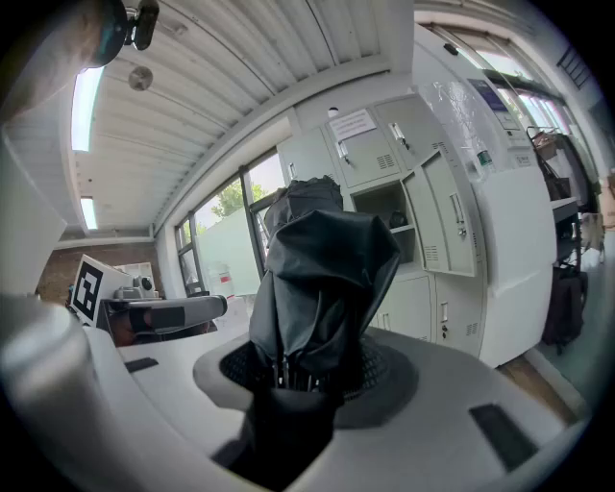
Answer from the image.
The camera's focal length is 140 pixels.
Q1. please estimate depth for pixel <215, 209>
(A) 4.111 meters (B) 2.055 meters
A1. (B)

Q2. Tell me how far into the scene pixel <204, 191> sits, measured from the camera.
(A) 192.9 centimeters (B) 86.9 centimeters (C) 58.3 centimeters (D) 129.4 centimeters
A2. (A)

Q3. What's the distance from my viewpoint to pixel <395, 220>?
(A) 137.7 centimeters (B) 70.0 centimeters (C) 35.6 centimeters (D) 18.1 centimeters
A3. (B)

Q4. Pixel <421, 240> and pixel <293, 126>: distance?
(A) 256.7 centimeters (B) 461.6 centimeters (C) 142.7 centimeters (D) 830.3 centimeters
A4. (C)

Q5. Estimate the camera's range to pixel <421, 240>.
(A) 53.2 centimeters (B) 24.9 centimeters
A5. (A)

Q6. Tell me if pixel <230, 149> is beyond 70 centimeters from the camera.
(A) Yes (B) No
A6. (A)

